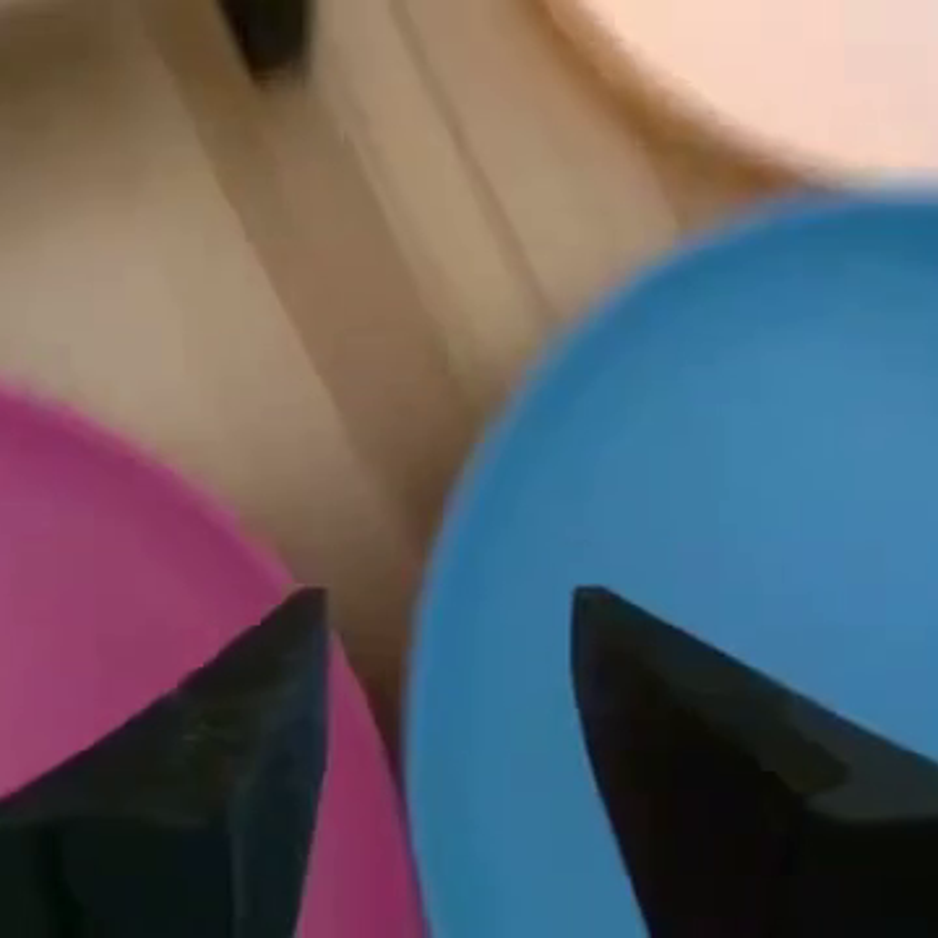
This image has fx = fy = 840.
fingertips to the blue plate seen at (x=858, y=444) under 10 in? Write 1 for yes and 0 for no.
1
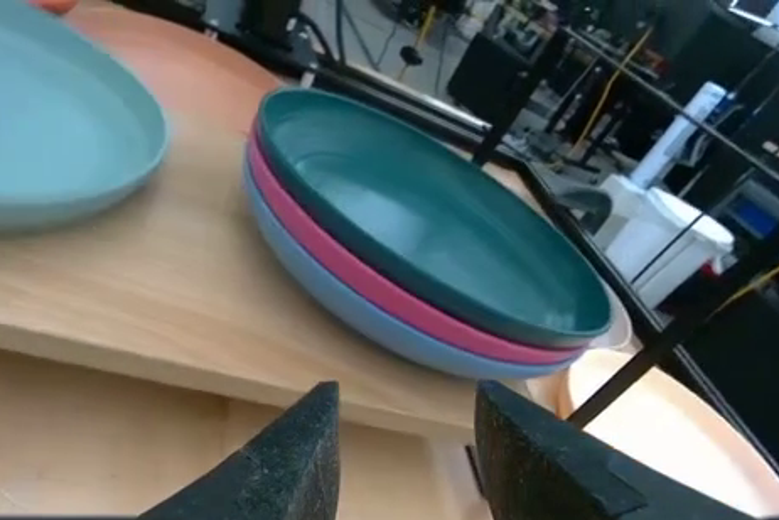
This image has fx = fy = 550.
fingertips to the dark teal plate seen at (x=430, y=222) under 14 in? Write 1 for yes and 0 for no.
1
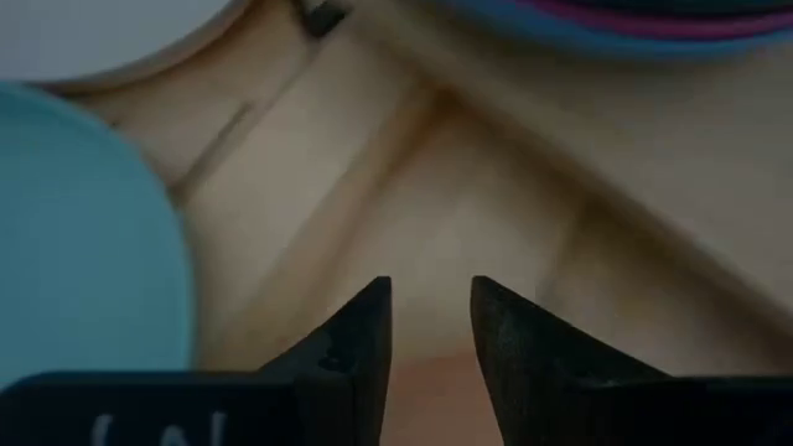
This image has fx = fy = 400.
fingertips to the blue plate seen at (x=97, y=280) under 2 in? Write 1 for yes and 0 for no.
0
